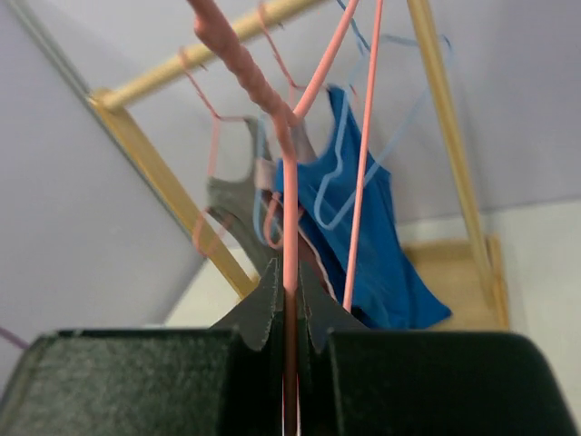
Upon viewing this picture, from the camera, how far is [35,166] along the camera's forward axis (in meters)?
0.830

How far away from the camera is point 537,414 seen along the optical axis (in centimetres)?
2.9

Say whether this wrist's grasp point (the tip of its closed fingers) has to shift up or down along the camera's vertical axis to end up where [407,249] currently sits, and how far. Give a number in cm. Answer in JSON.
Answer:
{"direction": "down", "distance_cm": 3.9}

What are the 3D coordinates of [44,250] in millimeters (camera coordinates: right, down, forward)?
(-587, 66, 824)

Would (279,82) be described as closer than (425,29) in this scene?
No

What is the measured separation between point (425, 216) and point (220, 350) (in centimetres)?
89.6

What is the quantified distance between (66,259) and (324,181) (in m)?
0.737

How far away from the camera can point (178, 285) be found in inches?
44.99

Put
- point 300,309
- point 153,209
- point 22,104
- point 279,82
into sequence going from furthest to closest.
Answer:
1. point 153,209
2. point 22,104
3. point 279,82
4. point 300,309

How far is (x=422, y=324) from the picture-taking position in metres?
0.617

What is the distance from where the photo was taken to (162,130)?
3.132 feet

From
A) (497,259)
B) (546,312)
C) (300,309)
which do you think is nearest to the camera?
(300,309)

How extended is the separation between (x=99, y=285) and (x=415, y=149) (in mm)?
853

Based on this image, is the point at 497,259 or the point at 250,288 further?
the point at 250,288

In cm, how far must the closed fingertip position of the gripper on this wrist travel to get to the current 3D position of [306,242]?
31.0

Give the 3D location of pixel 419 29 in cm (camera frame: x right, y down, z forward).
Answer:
(13.4, -20.5, 37.6)

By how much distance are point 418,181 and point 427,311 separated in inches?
12.42

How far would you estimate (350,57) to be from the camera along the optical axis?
0.664m

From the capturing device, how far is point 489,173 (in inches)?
29.24

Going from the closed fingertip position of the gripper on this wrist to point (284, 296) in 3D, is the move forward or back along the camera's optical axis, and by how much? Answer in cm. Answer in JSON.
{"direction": "back", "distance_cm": 3.7}

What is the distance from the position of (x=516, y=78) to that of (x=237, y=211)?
1.753 ft

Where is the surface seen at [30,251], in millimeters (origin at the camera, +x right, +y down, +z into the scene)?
(-601, 67, 800)

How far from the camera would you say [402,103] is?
703 millimetres

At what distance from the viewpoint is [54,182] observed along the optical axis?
864 millimetres

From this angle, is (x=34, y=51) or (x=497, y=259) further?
(x=34, y=51)

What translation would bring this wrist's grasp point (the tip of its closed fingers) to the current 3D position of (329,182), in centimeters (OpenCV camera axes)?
(4.8, -7.2, 32.0)

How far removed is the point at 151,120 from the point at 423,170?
2.312ft
